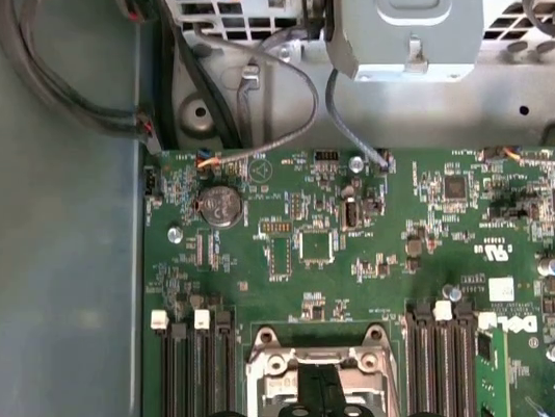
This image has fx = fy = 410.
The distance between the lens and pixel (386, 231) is 21.2 centimeters.
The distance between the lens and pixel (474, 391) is 19.9 centimeters.
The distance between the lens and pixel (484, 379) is 19.0 centimeters.
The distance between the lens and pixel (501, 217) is 20.8 centimeters.
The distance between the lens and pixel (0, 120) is 11.4 centimeters.
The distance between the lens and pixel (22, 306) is 12.1 centimeters.
